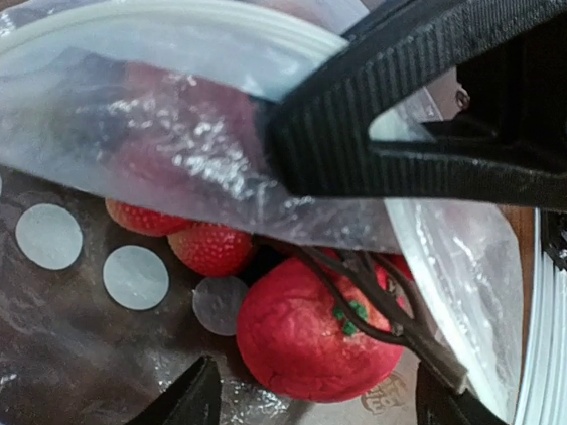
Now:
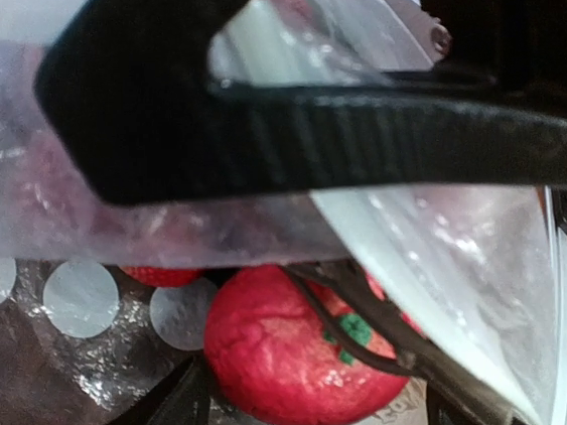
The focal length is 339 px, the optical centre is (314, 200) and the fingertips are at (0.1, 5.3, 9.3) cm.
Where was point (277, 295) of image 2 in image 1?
[302, 283]
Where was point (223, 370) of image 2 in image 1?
[253, 341]
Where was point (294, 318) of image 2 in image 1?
[312, 300]
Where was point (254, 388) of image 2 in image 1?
[277, 350]
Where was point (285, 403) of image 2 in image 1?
[299, 363]
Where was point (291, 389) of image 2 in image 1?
[306, 351]
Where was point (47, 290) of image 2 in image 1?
[108, 264]
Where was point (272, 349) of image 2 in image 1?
[295, 320]
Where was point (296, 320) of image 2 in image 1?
[314, 301]
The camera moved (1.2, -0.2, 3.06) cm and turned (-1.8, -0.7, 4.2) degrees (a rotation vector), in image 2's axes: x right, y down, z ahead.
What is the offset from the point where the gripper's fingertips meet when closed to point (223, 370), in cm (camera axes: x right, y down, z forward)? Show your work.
Match in image 1: (253, 341)
Lens distortion: too large to triangulate
Depth ≈ 8.4 cm
Right of the camera ≈ -2.5 cm
Down from the camera ≈ 4.7 cm
From the fingertips = (right, down, depth) − fingertips = (-2.5, 4.7, 8.4) − (0.1, 5.3, 9.3) = (-2.6, -0.6, -0.9) cm
Would the fingertips close on that exact spot? maybe
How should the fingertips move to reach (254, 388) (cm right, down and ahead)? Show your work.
Match in image 1: (277, 350)
Lens distortion: too large to triangulate
Depth ≈ 7.9 cm
Right of the camera ≈ -1.6 cm
Down from the camera ≈ 4.9 cm
From the fingertips = (right, down, depth) − fingertips = (-1.6, 4.9, 7.9) − (0.1, 5.3, 9.3) = (-1.7, -0.4, -1.4) cm
Would the fingertips close on that exact spot? yes
